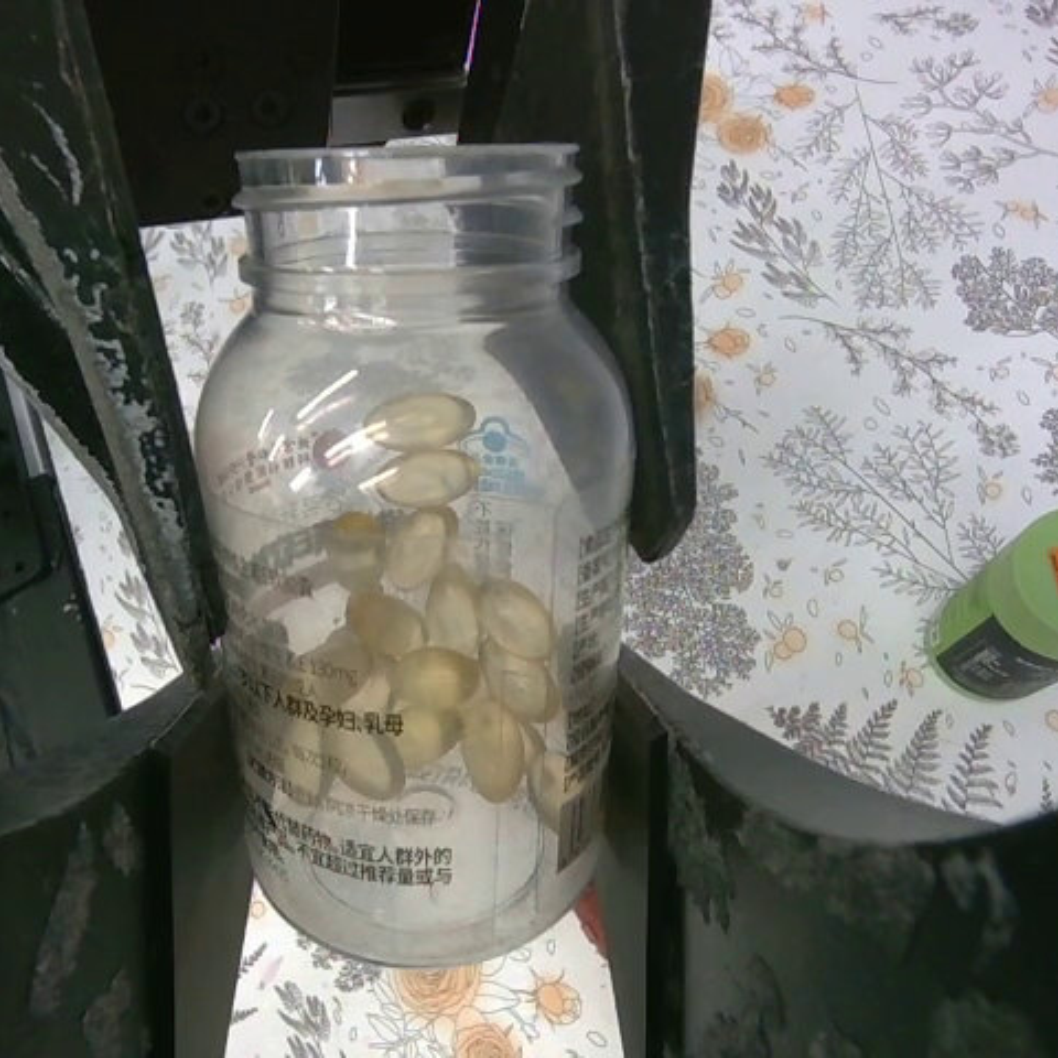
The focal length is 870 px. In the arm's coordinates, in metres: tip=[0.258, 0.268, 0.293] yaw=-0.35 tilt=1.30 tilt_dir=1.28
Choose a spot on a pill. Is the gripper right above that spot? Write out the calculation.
Pill: pixel (417, 419)
Spot straight below the gripper: (419, 650)
Error right in the image ≈ 0.018 m
Error up in the image ≈ 0.000 m
Image right, in the arm's axes = (cos(yaw), sin(yaw)) = (cos(-0.35), sin(-0.35)) = (0.939, -0.343)
Image up, in the arm's axes = (-sin(yaw), cos(yaw)) = (0.343, 0.939)
Move = error right · image right + error up · image up = 0.018 · (0.939, -0.343) + 0.000 · (0.343, 0.939) = (0.017, -0.006) m
New position = tip + move = (0.258, 0.268) + (0.017, -0.006) = (0.275, 0.262) m
Length of the move = √(0.017² + (-0.006)²) = 0.018 m
Lined up (within 0.02 m)? 0.018 < 0.02, so yes
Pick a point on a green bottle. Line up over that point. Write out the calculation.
Green bottle: pixel (1041, 616)
Spot straight below the gripper: (419, 650)
Error right in the image ≈ 0.172 m
Error up in the image ≈ 0.049 m
Image right, in the arm's axes = (cos(yaw), sin(yaw)) = (cos(-0.35), sin(-0.35)) = (0.939, -0.343)
Image up, in the arm's axes = (-sin(yaw), cos(yaw)) = (0.343, 0.939)
Move = error right · image right + error up · image up = 0.172 · (0.939, -0.343) + 0.049 · (0.343, 0.939) = (0.178, -0.013) m
New position = tip + move = (0.258, 0.268) + (0.178, -0.013) = (0.436, 0.255) m
Length of the move = √(0.178² + (-0.013)²) = 0.178 m
Already lined up (within 0.02 m)? 0.178 ≥ 0.02, so no
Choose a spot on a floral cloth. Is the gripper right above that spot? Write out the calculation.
Floral cloth: pixel (909, 232)
Spot straight below the gripper: (419, 650)
Error right in the image ≈ 0.207 m
Error up in the image ≈ 0.295 m
Image right, in the arm's axes = (cos(yaw), sin(yaw)) = (cos(-0.35), sin(-0.35)) = (0.939, -0.343)
Image up, in the arm's axes = (-sin(yaw), cos(yaw)) = (0.343, 0.939)
Move = error right · image right + error up · image up = 0.207 · (0.939, -0.343) + 0.295 · (0.343, 0.939) = (0.296, 0.206) m
New position = tip + move = (0.258, 0.268) + (0.296, 0.206) = (0.554, 0.474) m
Length of the move = √(0.296² + 0.206²) = 0.361 m
Lined up (within 0.02 m)? 0.361 ≥ 0.02, so no
